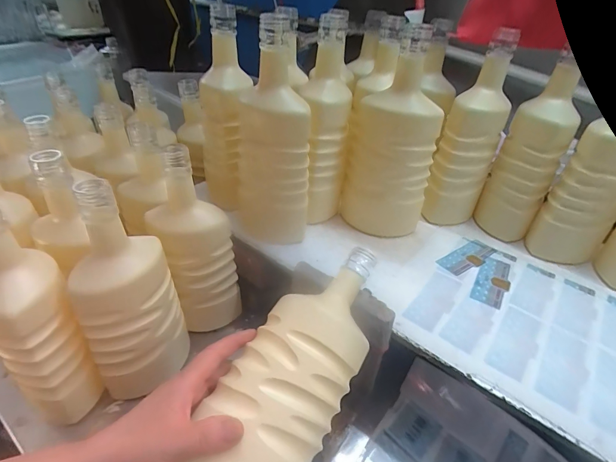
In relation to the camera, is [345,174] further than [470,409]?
Yes

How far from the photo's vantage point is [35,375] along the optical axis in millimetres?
335

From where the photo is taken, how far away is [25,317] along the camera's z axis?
304 millimetres

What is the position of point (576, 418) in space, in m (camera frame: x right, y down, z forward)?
(0.223, 0.155, 0.297)

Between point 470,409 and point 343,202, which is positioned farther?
point 343,202

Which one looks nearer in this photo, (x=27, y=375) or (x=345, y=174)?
(x=27, y=375)

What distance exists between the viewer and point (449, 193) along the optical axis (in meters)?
0.502

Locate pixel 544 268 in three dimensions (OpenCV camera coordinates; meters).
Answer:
(0.303, 0.048, 0.458)

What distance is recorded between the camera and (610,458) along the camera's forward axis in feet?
0.896

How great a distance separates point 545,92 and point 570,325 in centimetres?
27.3

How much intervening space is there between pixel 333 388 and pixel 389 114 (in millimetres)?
294

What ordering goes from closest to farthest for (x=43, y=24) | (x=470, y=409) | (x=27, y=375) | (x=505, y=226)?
(x=27, y=375), (x=470, y=409), (x=505, y=226), (x=43, y=24)

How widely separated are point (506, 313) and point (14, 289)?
1.551 feet

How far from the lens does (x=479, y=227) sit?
527 mm

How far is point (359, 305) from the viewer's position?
35.0 centimetres

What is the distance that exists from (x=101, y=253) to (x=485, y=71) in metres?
0.481

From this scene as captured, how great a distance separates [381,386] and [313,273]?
17.0cm

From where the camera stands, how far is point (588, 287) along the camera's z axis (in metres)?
0.435

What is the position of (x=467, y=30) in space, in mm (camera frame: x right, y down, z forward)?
(194, -245, 437)

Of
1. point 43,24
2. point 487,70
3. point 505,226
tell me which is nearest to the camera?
point 487,70

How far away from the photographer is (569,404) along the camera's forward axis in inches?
12.06

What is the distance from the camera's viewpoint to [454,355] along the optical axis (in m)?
0.343

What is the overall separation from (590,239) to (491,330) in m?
0.207
